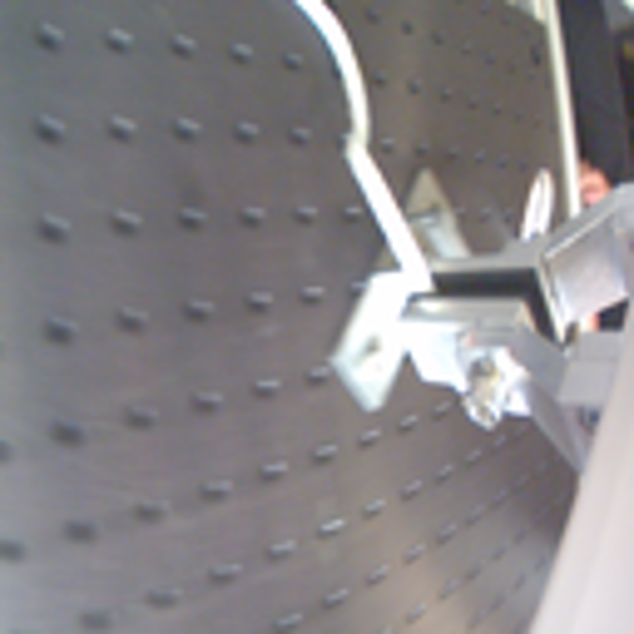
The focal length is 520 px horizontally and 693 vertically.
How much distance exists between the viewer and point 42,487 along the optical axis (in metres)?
0.146

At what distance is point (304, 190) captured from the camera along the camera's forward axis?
0.207 meters

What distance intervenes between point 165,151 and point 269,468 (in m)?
0.096

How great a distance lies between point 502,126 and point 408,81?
0.082 m

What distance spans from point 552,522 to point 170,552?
0.265 metres

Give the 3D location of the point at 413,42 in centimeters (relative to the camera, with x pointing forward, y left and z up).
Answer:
(24.9, -5.2, 10.5)

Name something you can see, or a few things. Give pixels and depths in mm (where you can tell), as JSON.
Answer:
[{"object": "metal fixture clip", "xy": [373, 344], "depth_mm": 220}, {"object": "cable", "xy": [359, 136]}]

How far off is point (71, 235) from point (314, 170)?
3.90 inches

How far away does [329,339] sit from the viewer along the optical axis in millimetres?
212

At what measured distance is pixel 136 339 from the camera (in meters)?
0.166

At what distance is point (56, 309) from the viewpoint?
151 mm

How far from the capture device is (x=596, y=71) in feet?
2.376

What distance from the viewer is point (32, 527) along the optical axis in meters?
0.143

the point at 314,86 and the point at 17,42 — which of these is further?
the point at 314,86

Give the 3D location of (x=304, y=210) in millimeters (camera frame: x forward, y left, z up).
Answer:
(208, 3, 32)

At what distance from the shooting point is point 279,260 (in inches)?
7.84

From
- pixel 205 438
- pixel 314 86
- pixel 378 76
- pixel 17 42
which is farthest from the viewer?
pixel 378 76

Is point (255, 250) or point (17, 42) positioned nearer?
point (17, 42)
